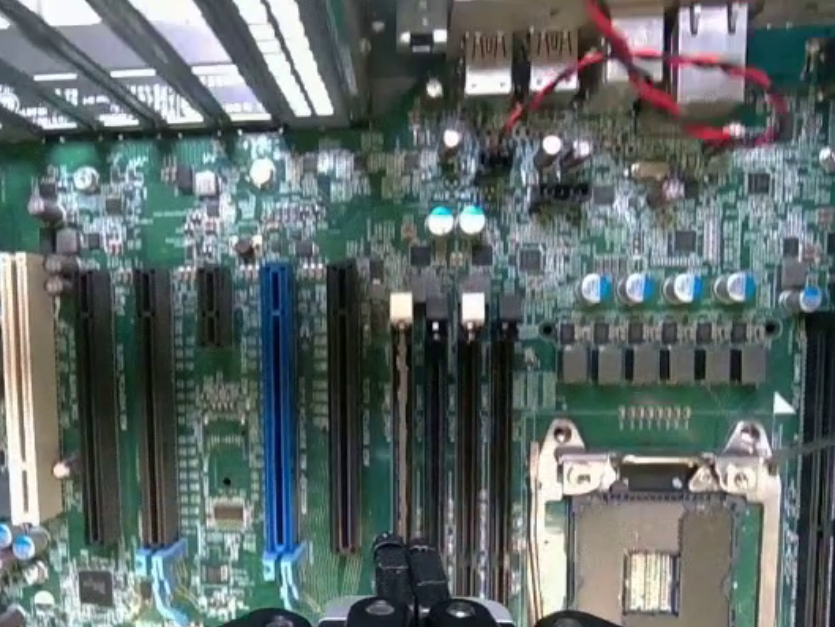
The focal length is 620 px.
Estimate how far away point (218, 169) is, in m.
0.197
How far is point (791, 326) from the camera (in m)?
0.185
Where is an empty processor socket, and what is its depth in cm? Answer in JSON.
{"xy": [654, 564], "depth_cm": 19.3}
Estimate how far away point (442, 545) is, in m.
0.197
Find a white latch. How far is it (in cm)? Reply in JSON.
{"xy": [401, 308], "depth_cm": 17.7}
